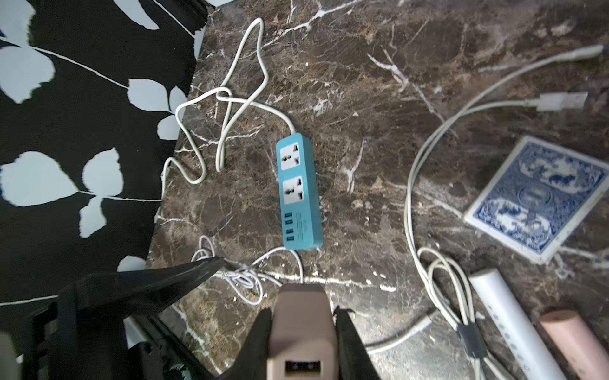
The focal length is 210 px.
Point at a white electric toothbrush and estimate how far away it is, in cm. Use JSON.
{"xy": [507, 322], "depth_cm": 18.6}
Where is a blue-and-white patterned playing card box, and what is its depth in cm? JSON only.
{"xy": [540, 197], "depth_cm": 18.8}
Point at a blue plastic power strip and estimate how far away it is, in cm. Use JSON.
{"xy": [298, 190], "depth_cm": 30.4}
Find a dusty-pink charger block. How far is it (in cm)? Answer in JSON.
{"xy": [301, 335], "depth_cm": 7.5}
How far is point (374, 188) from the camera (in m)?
0.281
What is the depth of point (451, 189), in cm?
23.8
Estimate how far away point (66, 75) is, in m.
0.411
